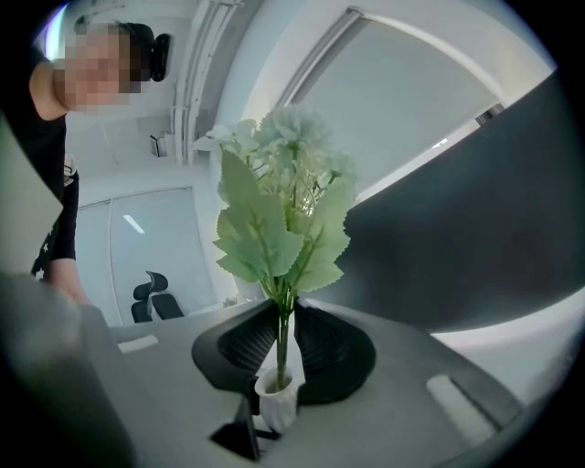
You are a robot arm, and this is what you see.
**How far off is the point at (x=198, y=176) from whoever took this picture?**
1.689 m

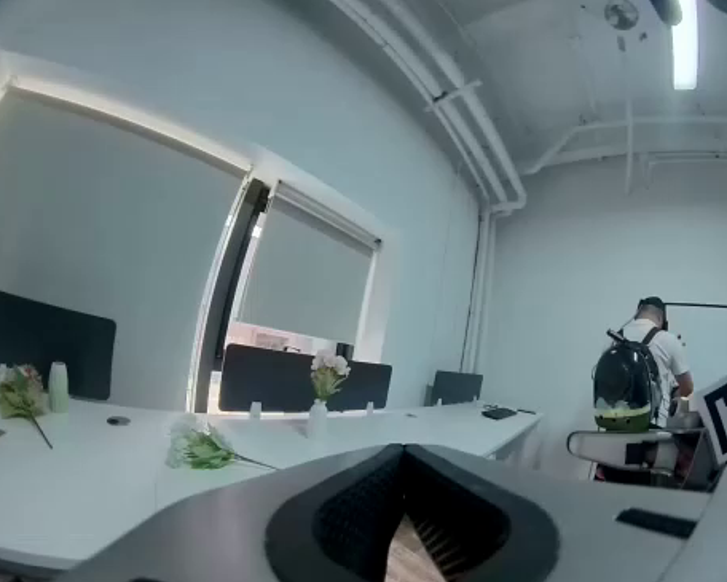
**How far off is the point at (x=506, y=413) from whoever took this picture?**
1.306 m

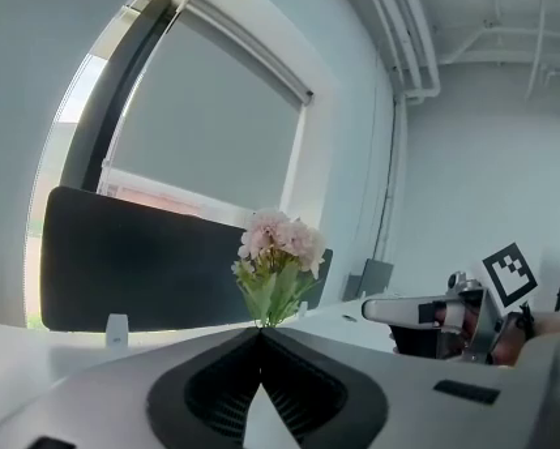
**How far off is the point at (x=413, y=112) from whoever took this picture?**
1.763 m

